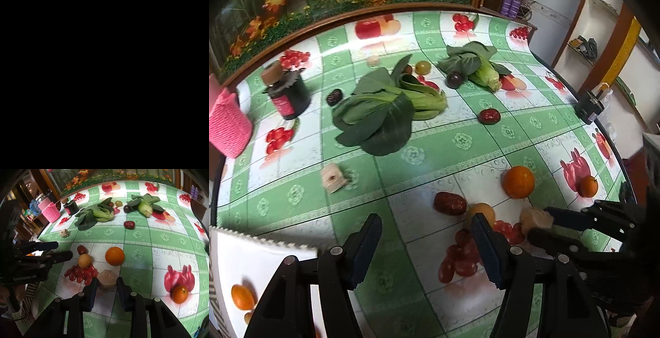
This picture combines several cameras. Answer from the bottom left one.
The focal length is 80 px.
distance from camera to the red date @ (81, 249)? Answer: 16.3 centimeters
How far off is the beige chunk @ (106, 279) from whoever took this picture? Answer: 11.7 centimeters
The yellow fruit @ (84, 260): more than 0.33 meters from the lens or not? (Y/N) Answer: N
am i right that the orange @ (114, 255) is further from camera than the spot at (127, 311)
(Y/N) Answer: Y
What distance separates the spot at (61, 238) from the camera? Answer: 23.0 centimeters
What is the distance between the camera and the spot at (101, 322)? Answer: 10.4 centimeters
